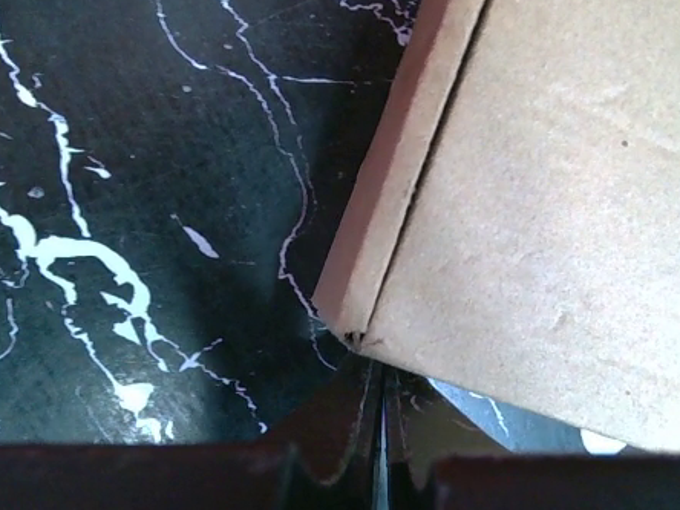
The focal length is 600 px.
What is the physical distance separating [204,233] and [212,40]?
0.047 m

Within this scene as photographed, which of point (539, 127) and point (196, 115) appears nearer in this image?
point (539, 127)

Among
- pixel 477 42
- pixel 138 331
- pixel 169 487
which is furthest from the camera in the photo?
pixel 138 331

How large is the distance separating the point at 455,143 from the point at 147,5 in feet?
0.289

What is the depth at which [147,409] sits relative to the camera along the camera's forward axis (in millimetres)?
144

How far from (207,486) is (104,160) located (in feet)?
0.411

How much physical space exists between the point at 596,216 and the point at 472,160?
2.6cm

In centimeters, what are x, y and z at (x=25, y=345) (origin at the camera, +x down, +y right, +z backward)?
(2.1, -7.1, -14.1)

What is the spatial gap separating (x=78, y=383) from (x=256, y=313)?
43 millimetres

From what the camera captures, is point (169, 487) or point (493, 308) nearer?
point (169, 487)

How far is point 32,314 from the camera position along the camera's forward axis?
5.56 inches

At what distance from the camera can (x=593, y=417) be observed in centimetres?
10.7

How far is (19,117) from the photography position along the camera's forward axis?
0.465 ft

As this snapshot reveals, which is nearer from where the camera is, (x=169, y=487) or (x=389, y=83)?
(x=169, y=487)

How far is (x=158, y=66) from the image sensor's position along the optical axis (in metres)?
0.146

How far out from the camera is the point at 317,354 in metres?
0.150

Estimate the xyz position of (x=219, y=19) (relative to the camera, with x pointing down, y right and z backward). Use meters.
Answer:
(-0.057, -0.029, -0.148)

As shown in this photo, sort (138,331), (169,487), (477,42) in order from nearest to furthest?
1. (169,487)
2. (477,42)
3. (138,331)

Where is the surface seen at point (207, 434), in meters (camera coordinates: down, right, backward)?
(0.044, -0.032, -0.146)

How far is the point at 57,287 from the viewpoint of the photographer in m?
0.142

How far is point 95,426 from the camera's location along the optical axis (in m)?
0.143

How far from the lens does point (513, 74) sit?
0.103 m
